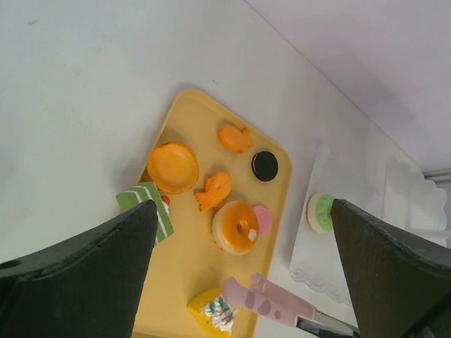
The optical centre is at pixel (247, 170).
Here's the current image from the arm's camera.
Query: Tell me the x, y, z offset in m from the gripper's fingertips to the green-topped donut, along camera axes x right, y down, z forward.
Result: 0.126, 0.033, 0.357
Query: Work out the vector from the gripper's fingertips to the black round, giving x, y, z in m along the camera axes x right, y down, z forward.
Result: 0.029, -0.024, 0.317
